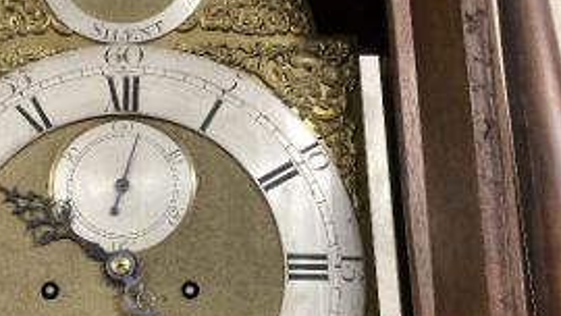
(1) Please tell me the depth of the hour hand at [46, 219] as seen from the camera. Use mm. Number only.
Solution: 967
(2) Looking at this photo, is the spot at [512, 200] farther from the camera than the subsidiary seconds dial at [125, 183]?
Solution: No
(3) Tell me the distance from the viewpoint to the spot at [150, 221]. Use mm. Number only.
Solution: 966
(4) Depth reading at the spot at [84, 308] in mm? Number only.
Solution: 946
